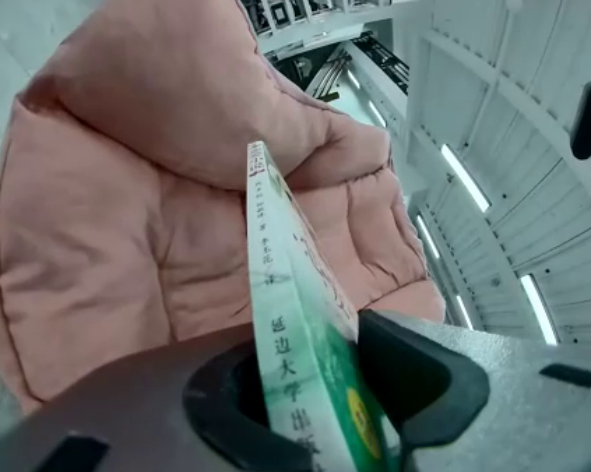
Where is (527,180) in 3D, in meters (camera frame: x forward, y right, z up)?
(1.536, 2.706, 0.576)

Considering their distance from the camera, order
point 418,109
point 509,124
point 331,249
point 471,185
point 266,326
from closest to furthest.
point 266,326 → point 331,249 → point 509,124 → point 471,185 → point 418,109

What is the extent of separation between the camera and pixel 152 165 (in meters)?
0.23

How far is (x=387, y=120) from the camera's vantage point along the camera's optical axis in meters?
4.29

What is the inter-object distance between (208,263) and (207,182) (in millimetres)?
129

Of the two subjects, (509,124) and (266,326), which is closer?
(266,326)

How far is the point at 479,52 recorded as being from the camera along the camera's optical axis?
1338 millimetres

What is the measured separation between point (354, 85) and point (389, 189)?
5326 mm

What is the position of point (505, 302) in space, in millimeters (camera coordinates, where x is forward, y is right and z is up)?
(2601, 3586, -1329)

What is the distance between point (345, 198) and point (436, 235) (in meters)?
5.09

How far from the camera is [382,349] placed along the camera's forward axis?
0.266 ft

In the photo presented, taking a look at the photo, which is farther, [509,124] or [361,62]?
[361,62]

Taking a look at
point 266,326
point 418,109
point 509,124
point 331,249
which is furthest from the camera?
point 418,109

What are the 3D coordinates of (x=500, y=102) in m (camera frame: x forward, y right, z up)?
(1.451, 2.363, 1.530)

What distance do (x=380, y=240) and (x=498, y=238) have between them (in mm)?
3511

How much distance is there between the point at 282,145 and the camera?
0.34 meters

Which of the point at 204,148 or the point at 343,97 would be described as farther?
the point at 343,97

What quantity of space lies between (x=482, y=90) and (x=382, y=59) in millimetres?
3153

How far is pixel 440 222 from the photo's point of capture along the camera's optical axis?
428.9 centimetres

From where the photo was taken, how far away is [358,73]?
13.536ft

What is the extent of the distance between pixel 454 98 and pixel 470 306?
4.41m

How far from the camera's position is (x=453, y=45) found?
5.320ft

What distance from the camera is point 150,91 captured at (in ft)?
0.47
